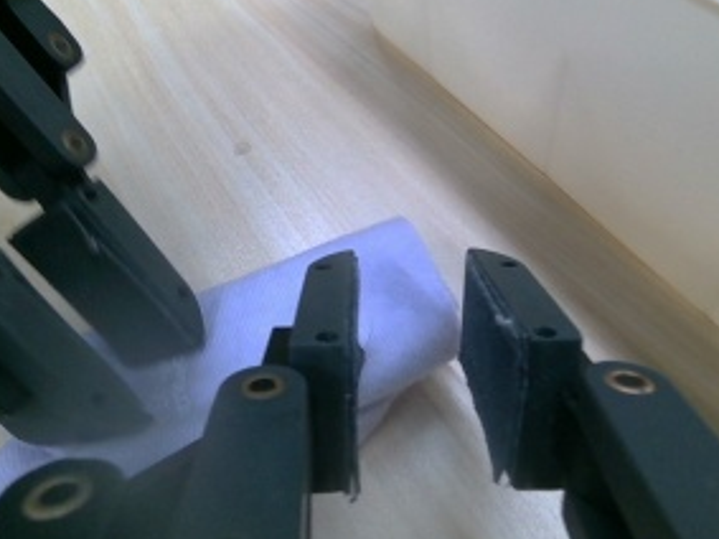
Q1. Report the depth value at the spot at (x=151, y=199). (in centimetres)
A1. From the viewpoint of this photo, the spot at (x=151, y=199) is 18.1 centimetres away.

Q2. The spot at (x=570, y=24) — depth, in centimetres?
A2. In camera coordinates, the spot at (x=570, y=24) has a depth of 12.0 centimetres.

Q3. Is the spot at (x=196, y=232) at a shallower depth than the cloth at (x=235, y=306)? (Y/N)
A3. N

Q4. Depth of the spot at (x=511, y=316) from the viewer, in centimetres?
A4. The range from the camera to the spot at (x=511, y=316) is 7.5 centimetres.

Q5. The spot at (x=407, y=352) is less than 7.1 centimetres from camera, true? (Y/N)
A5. N

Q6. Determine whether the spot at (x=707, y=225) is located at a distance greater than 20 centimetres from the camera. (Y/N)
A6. N

